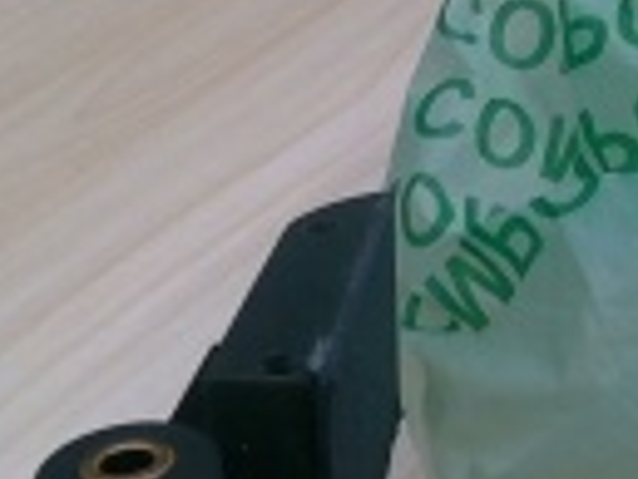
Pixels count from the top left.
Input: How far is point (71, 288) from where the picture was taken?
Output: 28.9 cm
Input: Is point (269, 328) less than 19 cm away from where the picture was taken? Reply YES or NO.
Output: YES
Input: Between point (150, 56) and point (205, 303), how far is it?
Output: 10.2 cm
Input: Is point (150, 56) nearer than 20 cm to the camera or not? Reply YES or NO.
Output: NO
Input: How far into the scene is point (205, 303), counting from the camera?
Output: 28.5 cm
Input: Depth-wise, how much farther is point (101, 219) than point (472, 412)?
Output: 18.7 cm
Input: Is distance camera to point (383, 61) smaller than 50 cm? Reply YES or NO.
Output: YES
